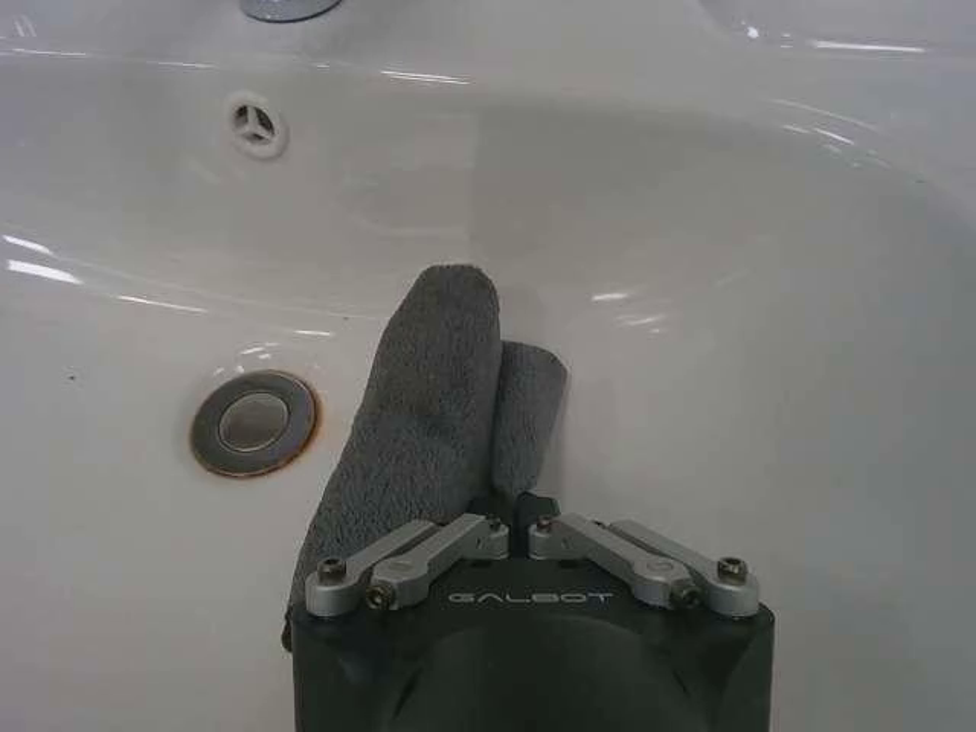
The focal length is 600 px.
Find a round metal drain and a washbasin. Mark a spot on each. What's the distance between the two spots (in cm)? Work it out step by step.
Round metal drain: pixel (255, 423), depth ≈ 28.4 cm
Washbasin: pixel (720, 217), depth ≈ 22.7 cm
Gap in the image plane ≈ 21.7 cm
Depth gap = 28.4 - 22.7 = 5.7 cm
Straight-line distance = sqrt(gap in the image plane^2 + depth gap^2) = sqrt(21.7^2 + 5.7^2) = 22.4 cm
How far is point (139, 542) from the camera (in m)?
0.253
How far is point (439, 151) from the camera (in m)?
0.244
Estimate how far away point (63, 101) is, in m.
0.263
